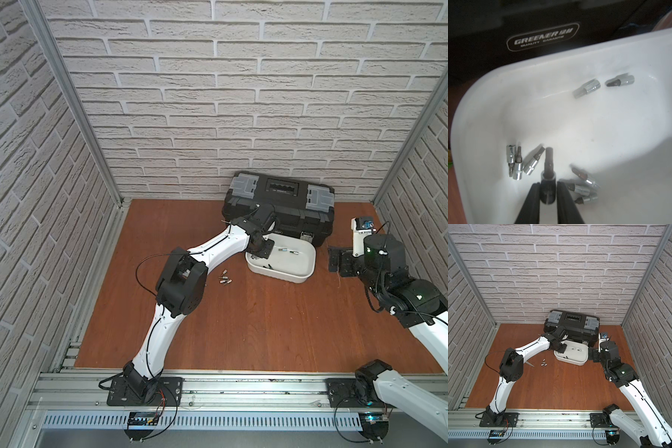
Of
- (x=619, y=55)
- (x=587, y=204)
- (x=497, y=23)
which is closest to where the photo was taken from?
(x=497, y=23)

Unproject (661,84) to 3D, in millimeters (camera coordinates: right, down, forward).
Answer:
(134, -35, 181)

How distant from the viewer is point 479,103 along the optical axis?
94 millimetres

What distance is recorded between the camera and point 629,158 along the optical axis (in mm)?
170

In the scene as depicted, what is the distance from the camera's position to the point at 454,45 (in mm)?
75

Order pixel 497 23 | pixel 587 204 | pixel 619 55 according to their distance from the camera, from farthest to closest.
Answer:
pixel 587 204 → pixel 619 55 → pixel 497 23

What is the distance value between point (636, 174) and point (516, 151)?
0.16 meters

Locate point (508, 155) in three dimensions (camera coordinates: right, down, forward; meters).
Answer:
(-0.061, 0.048, 0.142)

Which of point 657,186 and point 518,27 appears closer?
point 518,27

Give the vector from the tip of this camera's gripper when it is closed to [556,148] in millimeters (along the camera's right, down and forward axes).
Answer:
(3, -11, 61)

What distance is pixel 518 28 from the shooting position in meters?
0.08

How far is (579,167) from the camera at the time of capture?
0.16 m

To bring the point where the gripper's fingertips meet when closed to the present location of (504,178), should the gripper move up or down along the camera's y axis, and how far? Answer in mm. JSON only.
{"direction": "down", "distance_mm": 21}

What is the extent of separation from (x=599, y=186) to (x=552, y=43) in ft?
0.54

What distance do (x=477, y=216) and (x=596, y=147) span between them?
0.14 metres

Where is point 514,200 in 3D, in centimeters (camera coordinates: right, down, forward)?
(-5.5, 9.9, 14.3)

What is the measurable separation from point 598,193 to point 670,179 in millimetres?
88

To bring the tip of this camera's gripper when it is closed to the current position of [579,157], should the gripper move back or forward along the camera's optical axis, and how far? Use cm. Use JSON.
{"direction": "forward", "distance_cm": 6.6}

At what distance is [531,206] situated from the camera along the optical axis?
66mm

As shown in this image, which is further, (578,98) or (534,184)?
(578,98)

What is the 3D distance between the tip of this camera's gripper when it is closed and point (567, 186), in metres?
0.07

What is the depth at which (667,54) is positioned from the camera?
0.15 m

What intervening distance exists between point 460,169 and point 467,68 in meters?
0.08

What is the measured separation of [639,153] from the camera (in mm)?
172

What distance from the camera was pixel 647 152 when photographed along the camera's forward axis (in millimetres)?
173

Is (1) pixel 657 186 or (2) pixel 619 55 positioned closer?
(2) pixel 619 55

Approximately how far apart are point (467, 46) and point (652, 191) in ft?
0.77
